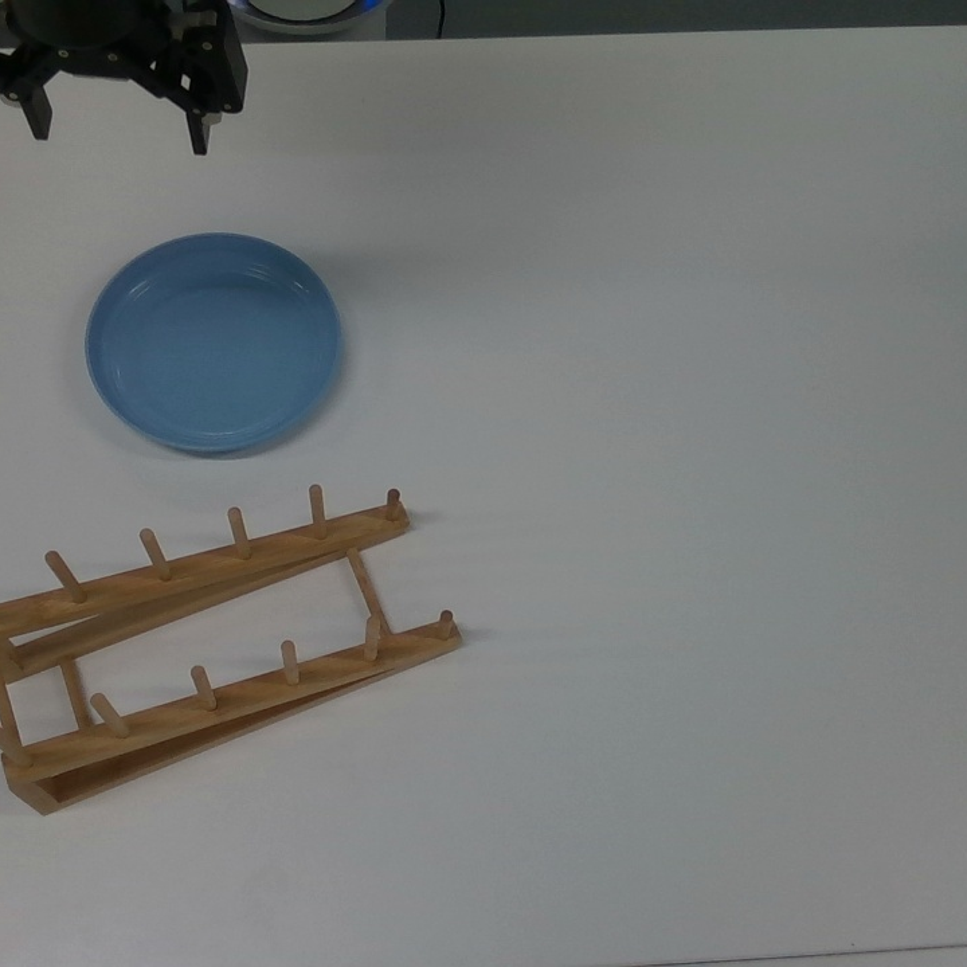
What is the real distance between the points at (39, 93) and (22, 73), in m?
0.044
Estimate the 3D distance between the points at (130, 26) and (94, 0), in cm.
3.0
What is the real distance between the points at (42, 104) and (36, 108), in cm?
1.2
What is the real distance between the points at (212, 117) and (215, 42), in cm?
7.7
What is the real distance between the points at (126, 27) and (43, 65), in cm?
7.0
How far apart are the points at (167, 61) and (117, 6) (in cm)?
8.1
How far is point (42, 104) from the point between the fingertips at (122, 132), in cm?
4.7
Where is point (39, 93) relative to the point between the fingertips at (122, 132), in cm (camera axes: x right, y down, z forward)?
-4.2, -1.6, -2.2
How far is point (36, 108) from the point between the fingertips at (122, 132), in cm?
5.1
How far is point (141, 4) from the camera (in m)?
0.581
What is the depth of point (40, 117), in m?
0.687
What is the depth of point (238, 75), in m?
0.660
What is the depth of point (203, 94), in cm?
65.7
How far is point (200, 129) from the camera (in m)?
0.687
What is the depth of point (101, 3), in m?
0.558
